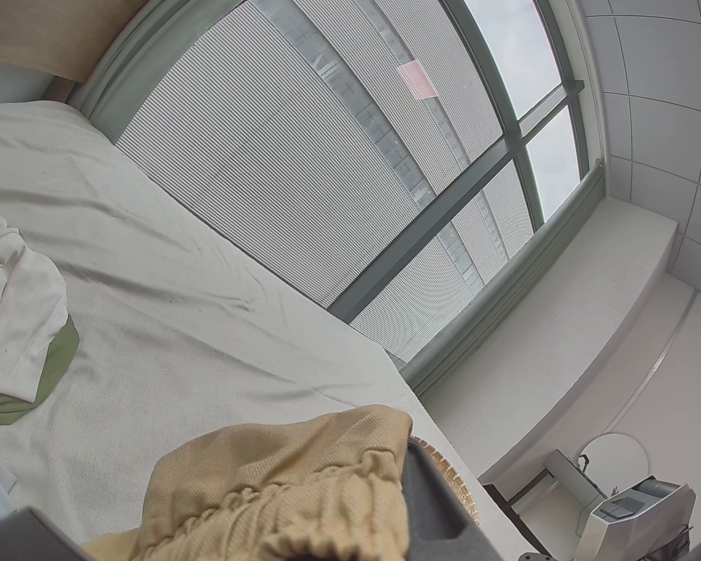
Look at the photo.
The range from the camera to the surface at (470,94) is 49.4 inches.
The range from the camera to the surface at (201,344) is 17.2 inches.
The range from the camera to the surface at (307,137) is 43.3 inches.
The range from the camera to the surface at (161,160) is 35.2 inches.
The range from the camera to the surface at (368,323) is 63.0 inches.
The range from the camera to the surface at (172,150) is 35.4 inches.
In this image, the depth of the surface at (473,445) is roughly 60.0 inches.
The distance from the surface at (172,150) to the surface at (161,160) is 2.3 inches.
